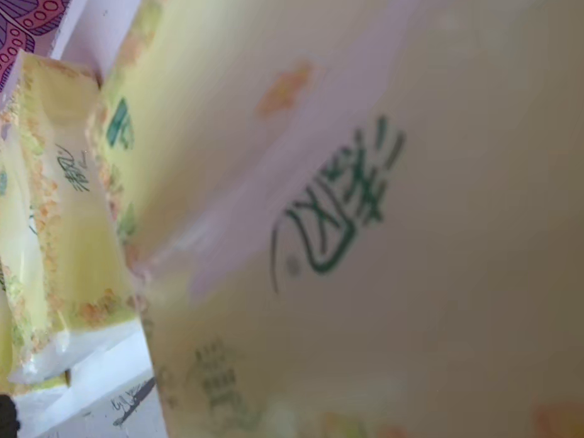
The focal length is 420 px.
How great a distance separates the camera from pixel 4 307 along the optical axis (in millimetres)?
218

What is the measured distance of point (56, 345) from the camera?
0.475ft

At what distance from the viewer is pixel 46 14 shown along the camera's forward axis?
43.0 cm

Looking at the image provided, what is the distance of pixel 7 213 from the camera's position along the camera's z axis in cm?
20.0

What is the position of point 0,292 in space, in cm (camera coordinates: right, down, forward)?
(-16.9, 4.1, 22.1)

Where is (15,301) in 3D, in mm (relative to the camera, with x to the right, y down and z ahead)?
(-146, 42, 203)

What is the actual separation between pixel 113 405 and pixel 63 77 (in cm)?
26.2

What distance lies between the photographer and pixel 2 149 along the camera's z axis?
208 millimetres

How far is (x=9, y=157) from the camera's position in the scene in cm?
20.2

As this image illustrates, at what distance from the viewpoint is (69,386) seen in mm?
233

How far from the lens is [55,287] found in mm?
142

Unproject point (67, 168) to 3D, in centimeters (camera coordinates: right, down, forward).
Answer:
(-9.2, -1.9, 15.9)

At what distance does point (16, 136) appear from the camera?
0.632 feet
